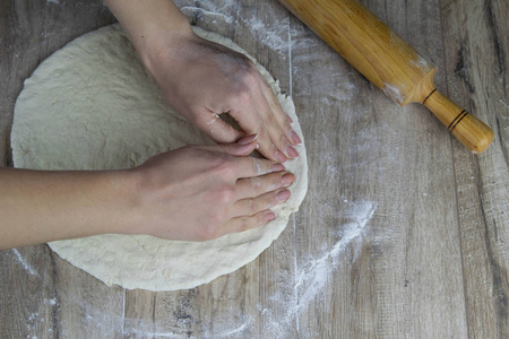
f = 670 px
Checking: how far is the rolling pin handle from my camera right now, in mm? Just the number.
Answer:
750
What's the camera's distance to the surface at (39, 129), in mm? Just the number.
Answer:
753
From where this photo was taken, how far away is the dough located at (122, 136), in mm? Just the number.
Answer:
748
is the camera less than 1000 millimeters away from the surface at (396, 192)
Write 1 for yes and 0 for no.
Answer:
1
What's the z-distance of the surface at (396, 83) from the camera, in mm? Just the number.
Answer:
754
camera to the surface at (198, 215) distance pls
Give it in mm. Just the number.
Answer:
668
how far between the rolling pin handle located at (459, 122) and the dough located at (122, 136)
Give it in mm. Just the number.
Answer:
378
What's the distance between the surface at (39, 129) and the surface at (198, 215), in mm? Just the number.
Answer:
224
